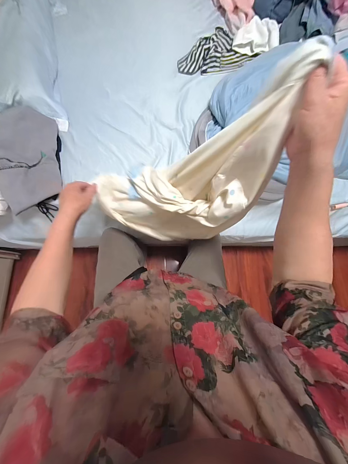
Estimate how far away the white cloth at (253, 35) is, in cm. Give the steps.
Edge pixels: (233, 38), (279, 38)
Real span ≈ 20.5 cm
Span in the image = 279 - 233 = 46 px
Focal length ≈ 180 px
Depth = focal length · real span / span in the image = 180 · 20.5 / 46 = 80.2 cm
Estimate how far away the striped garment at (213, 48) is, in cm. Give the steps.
Edge pixels: (177, 69), (260, 53)
Real span ≈ 37.9 cm
Span in the image = √((260 - 177)² + (69 - 53)²) = 85 px
Depth = focal length · real span / span in the image = 180 · 37.9 / 85 = 80.3 cm
